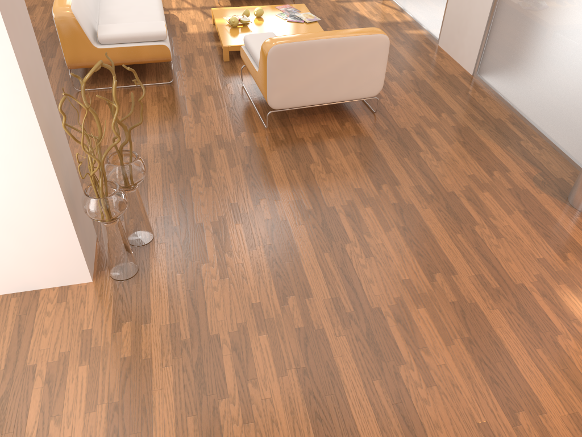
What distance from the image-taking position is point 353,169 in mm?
3393

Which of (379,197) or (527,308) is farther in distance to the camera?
(379,197)

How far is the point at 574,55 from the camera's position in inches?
133

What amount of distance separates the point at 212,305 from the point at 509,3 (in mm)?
3326

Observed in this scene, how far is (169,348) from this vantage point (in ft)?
7.52

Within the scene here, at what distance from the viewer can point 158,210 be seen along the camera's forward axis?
3.02 meters

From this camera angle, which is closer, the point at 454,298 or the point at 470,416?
the point at 470,416

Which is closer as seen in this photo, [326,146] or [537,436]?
[537,436]

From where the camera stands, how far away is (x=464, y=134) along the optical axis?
3.78m

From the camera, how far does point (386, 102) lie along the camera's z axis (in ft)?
13.5

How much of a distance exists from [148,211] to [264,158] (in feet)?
2.93

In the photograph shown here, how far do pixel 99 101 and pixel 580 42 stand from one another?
11.5 feet

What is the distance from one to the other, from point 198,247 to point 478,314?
150 centimetres

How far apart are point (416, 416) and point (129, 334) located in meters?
1.32

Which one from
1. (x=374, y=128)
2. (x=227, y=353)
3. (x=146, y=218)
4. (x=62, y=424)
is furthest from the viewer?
(x=374, y=128)

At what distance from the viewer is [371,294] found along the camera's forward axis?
257cm

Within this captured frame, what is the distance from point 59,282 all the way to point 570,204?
9.91ft

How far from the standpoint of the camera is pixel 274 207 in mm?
3072

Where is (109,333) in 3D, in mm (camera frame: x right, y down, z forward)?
(-845, 535, 2345)

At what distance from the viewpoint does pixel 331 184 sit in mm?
3259

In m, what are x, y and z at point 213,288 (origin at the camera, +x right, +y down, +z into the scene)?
(-0.40, 0.36, 2.57)

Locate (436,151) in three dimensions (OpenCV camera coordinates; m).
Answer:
(1.04, -0.48, 3.59)

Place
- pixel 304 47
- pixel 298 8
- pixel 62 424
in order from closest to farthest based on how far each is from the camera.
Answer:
1. pixel 62 424
2. pixel 304 47
3. pixel 298 8
